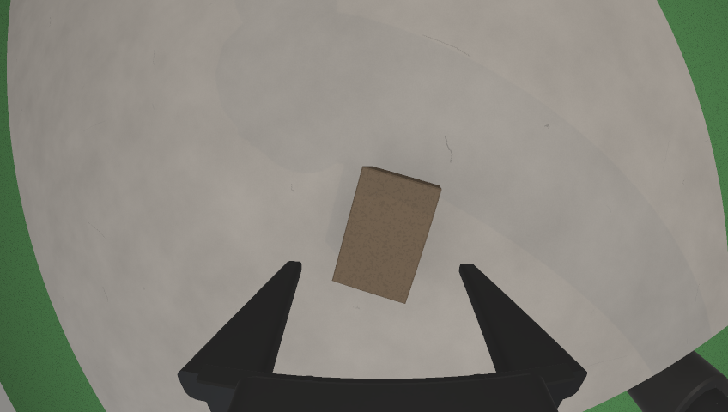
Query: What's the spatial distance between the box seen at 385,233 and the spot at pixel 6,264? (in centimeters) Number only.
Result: 272.6
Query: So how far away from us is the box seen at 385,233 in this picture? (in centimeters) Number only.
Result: 19.5
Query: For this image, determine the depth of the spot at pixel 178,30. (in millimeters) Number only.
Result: 245
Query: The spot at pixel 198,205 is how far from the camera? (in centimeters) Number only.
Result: 25.7
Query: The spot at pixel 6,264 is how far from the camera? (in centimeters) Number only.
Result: 141.5
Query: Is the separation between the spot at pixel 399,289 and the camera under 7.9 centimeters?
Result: No.
